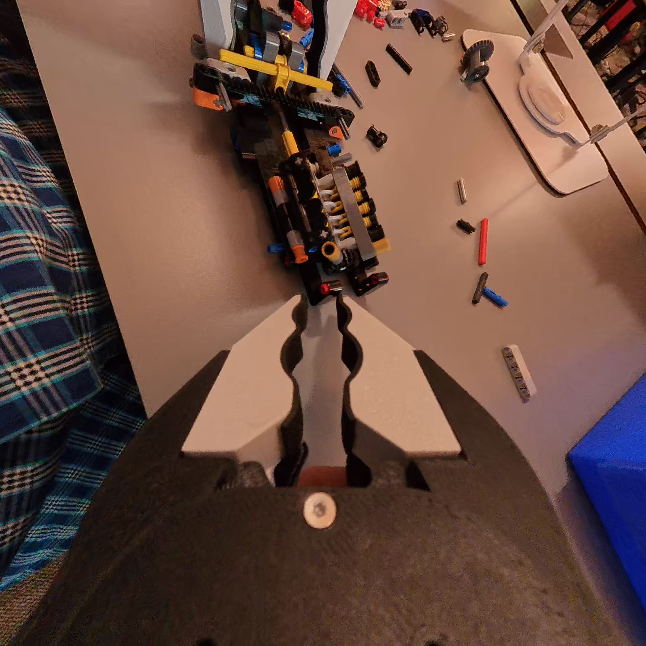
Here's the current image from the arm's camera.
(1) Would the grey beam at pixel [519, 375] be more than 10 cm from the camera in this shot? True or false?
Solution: true
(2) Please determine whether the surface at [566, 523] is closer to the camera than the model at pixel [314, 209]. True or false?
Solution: false
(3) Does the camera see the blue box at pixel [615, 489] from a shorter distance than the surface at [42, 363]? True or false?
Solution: false
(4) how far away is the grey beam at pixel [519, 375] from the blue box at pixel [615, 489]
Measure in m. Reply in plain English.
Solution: Straight-line distance, the blue box at pixel [615, 489] to the grey beam at pixel [519, 375]: 0.080 m.
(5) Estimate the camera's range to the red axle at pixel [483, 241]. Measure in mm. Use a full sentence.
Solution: The red axle at pixel [483, 241] is at a depth of 225 mm.
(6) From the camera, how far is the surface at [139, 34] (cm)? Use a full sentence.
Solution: The depth of the surface at [139, 34] is 16.3 cm.
